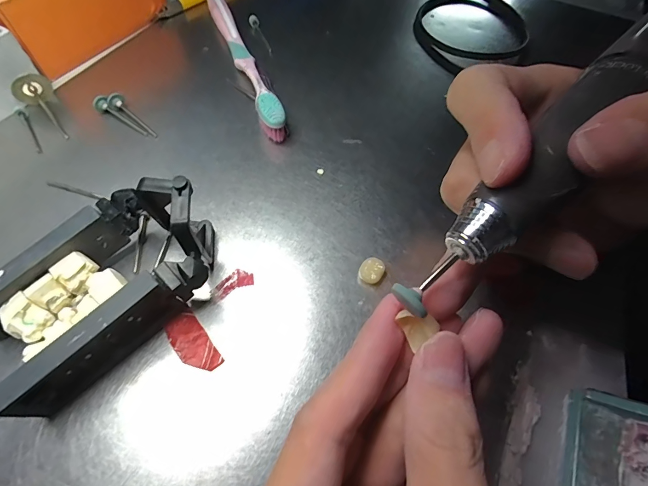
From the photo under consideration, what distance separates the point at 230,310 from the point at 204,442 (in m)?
0.053

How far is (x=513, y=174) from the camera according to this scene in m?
0.091

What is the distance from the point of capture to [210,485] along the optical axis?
13.1 centimetres

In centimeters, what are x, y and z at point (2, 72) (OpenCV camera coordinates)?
(-19.3, -10.3, 21.9)

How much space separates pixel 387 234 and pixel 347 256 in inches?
1.00

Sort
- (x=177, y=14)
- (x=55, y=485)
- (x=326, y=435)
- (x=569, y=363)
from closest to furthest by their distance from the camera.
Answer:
(x=326, y=435) < (x=55, y=485) < (x=569, y=363) < (x=177, y=14)

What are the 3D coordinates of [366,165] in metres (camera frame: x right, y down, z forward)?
(0.025, -0.046, 0.213)

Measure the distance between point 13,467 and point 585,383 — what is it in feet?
0.739

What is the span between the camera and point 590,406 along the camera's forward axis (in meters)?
0.140

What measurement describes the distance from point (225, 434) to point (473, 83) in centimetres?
15.2

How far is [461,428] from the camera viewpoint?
8.6cm

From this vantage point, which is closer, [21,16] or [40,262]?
[40,262]

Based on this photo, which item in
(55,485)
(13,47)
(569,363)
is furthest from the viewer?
(13,47)

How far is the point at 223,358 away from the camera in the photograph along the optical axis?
0.504 feet

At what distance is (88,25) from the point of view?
25.4 cm

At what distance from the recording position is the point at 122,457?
0.442 feet

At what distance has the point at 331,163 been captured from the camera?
211 millimetres

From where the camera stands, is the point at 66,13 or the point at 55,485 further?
the point at 66,13

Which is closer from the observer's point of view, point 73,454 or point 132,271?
point 73,454

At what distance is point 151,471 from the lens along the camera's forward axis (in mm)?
132

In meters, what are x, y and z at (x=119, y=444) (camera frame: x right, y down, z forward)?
(-0.076, 0.076, 0.137)

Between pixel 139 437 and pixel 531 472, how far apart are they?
0.149 m

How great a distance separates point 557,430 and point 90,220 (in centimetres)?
20.7
